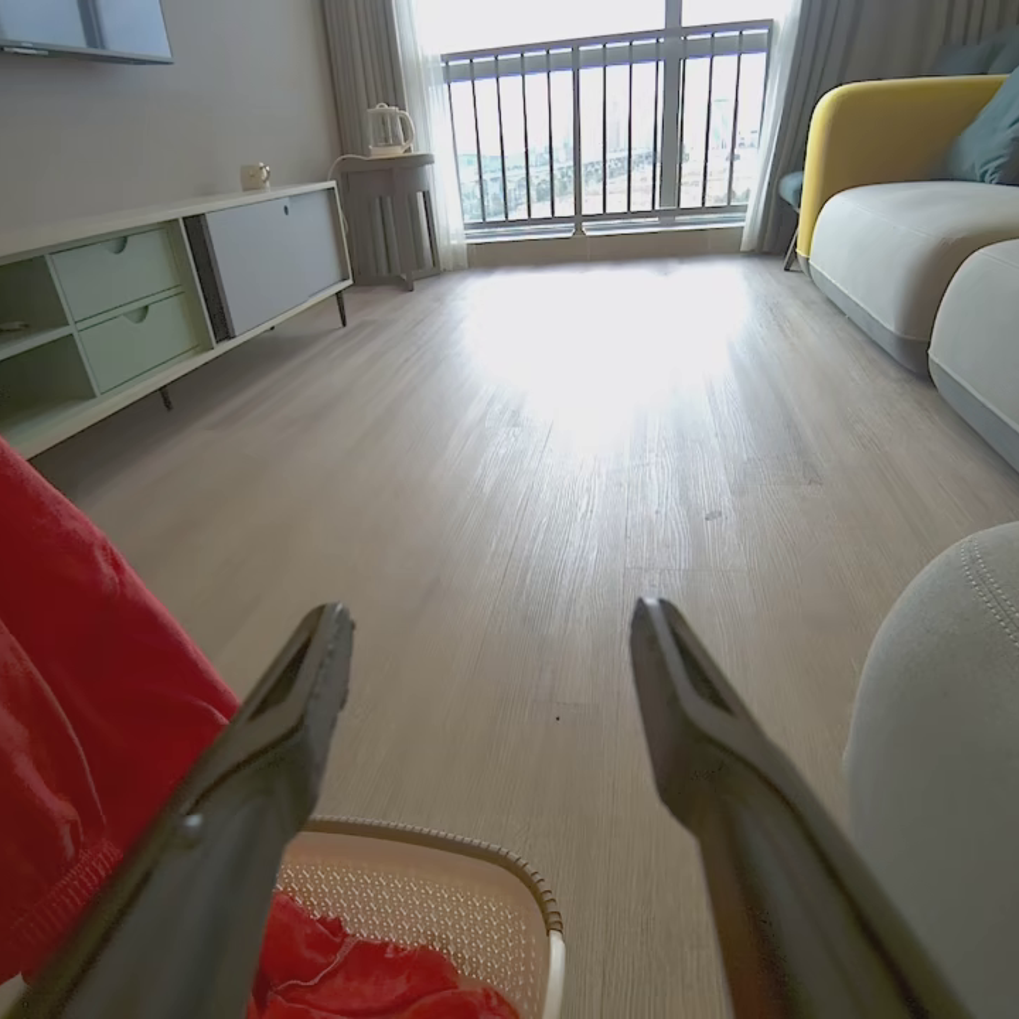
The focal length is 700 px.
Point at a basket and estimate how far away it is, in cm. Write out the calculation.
Position in the image: (419, 886)
Edges: (415, 945), (468, 840)
Size in pixels = √((468 - 415)² + (945 - 840)²) = 118 px
Physical size ≈ 8.7 cm
Distance from the camera = focal length × physical size / size in pixels = 700 × 8.7 / 118 = 51.6 cm
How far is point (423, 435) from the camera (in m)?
1.64
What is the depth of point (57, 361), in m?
1.46
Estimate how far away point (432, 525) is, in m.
1.24
